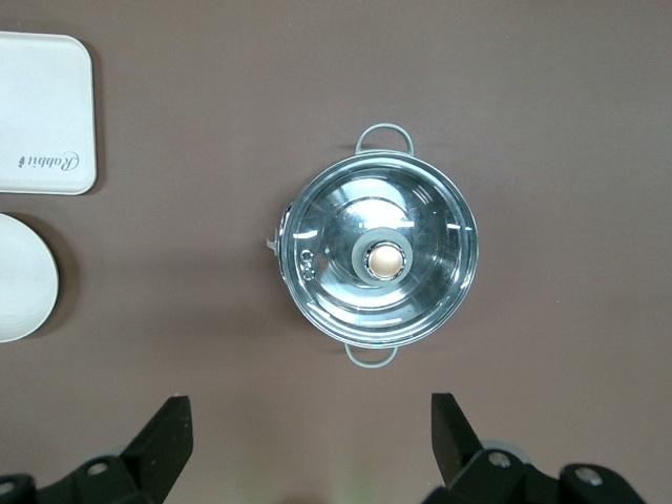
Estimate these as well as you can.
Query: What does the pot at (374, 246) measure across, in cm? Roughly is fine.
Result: 24 cm
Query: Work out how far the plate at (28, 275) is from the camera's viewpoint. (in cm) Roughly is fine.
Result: 61 cm
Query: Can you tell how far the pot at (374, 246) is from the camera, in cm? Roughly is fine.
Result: 45 cm
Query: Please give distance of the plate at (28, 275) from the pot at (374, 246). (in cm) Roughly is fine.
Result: 54 cm
